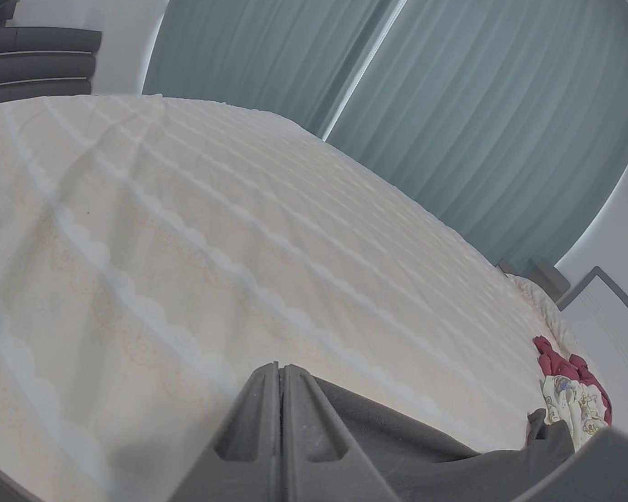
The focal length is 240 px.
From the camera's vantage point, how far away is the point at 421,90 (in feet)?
3.585

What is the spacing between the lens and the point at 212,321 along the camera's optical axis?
0.141 metres

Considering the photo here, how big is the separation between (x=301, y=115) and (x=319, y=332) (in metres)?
1.422

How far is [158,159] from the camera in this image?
24.5cm

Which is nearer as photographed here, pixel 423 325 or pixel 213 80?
pixel 423 325

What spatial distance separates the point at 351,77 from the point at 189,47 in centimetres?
116.7

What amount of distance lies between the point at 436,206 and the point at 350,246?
127.1 centimetres

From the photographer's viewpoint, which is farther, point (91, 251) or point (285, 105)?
point (285, 105)

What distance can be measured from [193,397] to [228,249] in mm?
126

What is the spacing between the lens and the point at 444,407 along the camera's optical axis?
0.192 meters

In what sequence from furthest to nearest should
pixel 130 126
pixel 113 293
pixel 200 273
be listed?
pixel 130 126 → pixel 200 273 → pixel 113 293

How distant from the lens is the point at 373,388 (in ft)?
0.557

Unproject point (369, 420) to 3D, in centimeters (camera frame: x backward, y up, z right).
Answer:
(-12.4, -10.2, 3.6)

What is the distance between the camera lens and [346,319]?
0.214 meters

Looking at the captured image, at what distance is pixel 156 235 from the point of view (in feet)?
0.537

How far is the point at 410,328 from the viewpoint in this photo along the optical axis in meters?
0.259

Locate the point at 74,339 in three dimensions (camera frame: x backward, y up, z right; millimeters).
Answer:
(-81, -48, -123)

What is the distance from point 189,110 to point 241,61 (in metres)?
1.147

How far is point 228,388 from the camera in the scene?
11.6cm

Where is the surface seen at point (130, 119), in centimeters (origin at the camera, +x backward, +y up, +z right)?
(-28.8, 22.2, -29.9)

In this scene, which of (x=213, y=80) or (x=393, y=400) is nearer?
(x=393, y=400)

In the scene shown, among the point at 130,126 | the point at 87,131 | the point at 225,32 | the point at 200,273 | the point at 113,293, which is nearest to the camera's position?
the point at 113,293

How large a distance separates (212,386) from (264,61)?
1657 mm
